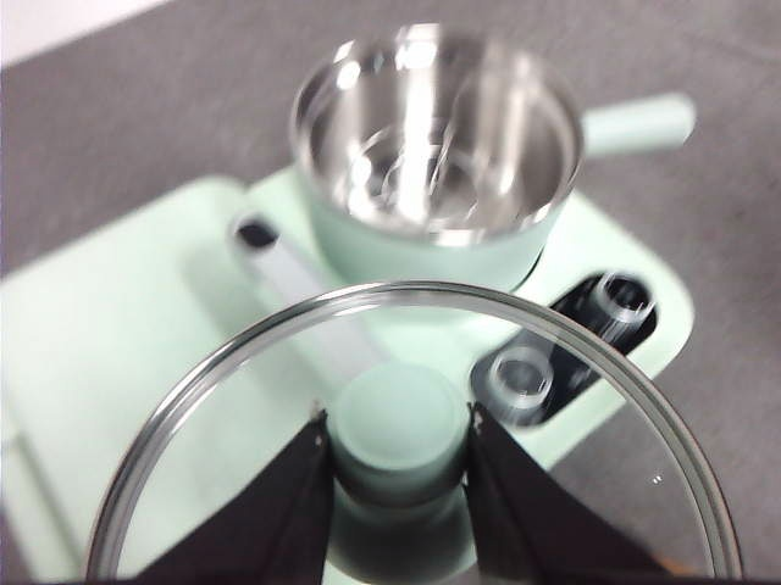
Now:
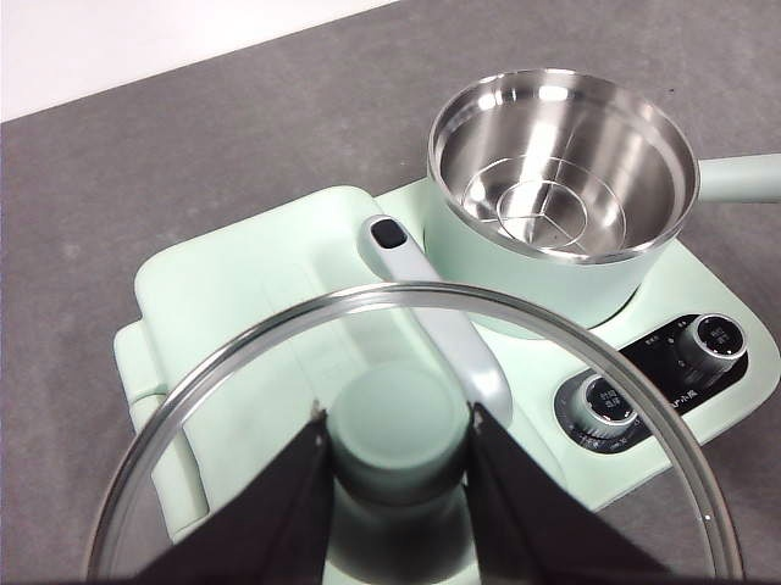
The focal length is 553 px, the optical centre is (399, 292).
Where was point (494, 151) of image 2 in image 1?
[372, 122]
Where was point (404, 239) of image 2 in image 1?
[275, 236]
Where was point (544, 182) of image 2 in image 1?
[433, 147]
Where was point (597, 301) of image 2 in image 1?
[499, 273]
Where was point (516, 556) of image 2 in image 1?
on the gripper
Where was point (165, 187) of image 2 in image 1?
[15, 201]
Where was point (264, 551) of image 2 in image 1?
on the gripper
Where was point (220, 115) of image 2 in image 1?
[72, 109]
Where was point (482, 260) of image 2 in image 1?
[369, 247]
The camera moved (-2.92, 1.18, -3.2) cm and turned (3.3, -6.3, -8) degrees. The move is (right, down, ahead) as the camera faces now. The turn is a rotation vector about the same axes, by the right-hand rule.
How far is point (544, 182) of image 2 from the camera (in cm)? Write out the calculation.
Same point in image 1: (433, 147)
Lens distortion: small
Without the rotation = (433, 147) rotated by (-3.3, 6.3, 8) degrees = (511, 189)
Disparity in x = 511 - 544 = -33 px
Pixels from centre = 511 - 399 = 112 px
Depth = (focal length × move right - pixels from centre × move ahead) / disparity = (553 × (-2.92) - 112 × (-3.2)) / (-33) = (-1614.76 - (-358.4)) / (-33) = -1256.36 / (-33) = 38.1 cm
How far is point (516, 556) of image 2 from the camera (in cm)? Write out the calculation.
Same point in image 1: it moves with the camera, so can't triangulate
Depth by eye ≈ 7.5 cm
